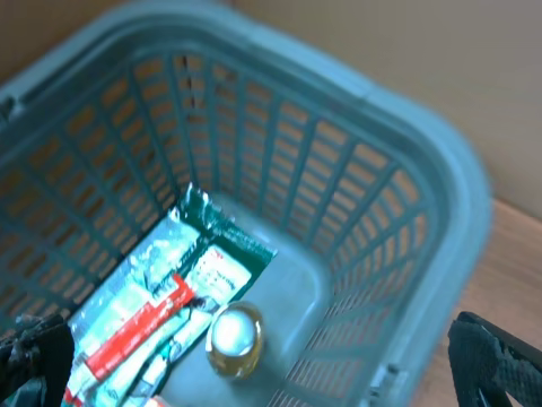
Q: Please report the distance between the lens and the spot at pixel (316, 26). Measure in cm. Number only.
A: 49.5
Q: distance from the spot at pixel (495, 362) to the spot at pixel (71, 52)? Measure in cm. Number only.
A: 28.8
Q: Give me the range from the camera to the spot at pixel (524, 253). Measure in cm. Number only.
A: 50.6
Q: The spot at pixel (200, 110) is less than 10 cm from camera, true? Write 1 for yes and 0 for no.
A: 0
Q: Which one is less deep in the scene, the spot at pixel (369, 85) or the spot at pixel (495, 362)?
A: spot at pixel (495, 362)
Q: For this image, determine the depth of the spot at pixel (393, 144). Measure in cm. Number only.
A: 25.0
